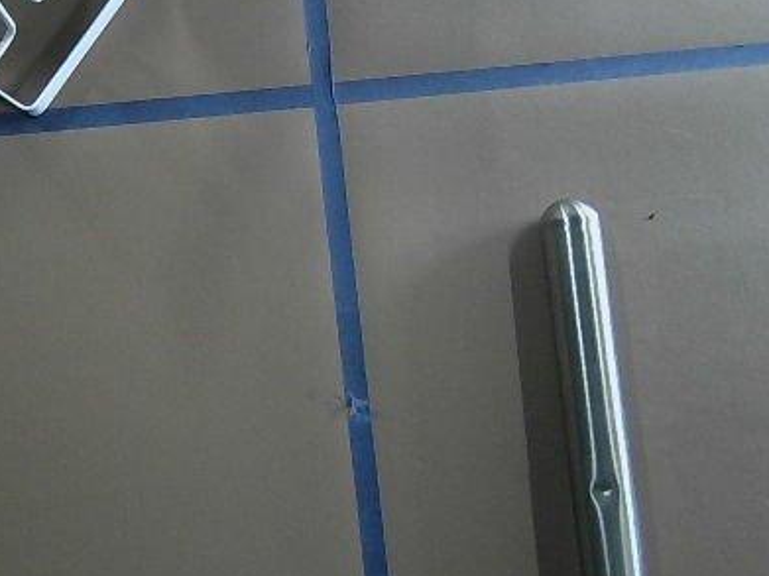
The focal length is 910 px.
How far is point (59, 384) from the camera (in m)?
0.380
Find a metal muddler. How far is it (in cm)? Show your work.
Location: (610, 533)
Edge pixels: (571, 444), (627, 438)
Size in pixels = sqrt((627 - 571)^2 + (444 - 438)^2) = 56 px
True size: about 2.2 cm
Distance from the camera = focal length * true size / size in pixels = 910 * 2.2 / 56 = 35.8 cm
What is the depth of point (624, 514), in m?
0.367
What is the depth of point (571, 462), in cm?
37.8
